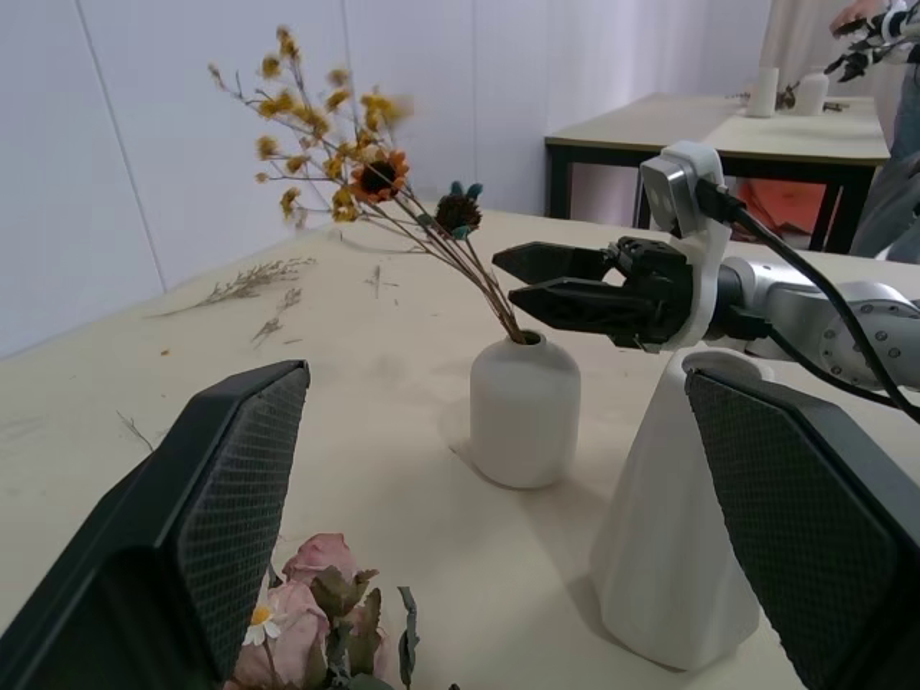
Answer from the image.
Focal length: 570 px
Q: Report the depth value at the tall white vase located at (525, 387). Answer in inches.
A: 13.5 in.
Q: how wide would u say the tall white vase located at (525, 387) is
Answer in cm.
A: 6.8 cm.
